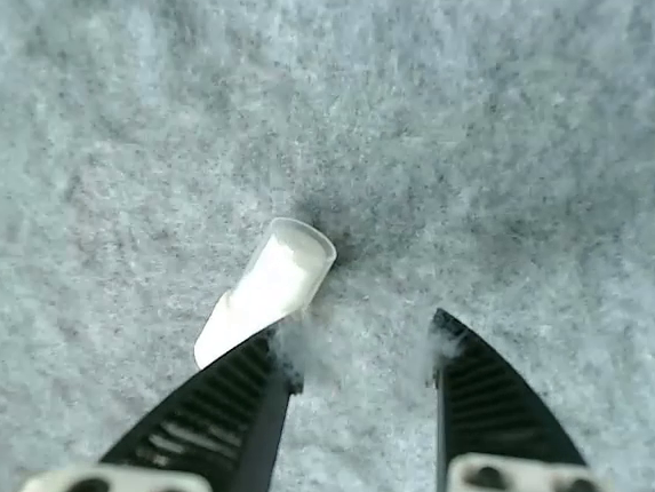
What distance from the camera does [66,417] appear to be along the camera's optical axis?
0.555ft

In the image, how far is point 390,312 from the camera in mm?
139

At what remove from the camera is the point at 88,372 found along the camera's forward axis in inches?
6.28

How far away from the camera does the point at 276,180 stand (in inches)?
4.97

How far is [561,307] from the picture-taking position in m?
0.133

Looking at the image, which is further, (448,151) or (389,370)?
(389,370)

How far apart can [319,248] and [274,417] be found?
3.9cm

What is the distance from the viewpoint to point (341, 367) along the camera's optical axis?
149 millimetres

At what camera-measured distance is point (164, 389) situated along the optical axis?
0.159m

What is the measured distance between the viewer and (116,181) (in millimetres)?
130

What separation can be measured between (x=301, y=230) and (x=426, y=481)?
0.095 meters

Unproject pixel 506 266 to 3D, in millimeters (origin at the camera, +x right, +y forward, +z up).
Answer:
(45, 130, -5)

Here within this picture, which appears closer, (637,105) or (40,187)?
(637,105)

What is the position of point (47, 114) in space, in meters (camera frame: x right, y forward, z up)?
(-0.067, 0.125, 0.032)

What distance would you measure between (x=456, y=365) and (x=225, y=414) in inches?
1.87

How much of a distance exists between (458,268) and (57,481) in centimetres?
9.6

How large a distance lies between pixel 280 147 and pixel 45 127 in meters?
0.058

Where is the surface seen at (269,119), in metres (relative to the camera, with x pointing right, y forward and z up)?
(-0.014, 0.120, 0.029)

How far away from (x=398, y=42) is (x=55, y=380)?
14.2cm

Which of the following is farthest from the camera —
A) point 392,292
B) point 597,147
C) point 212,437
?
point 392,292

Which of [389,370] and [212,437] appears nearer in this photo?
[212,437]

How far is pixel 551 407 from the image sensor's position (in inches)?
5.77

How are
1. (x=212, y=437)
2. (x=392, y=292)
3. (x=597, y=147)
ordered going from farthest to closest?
(x=392, y=292) > (x=597, y=147) > (x=212, y=437)
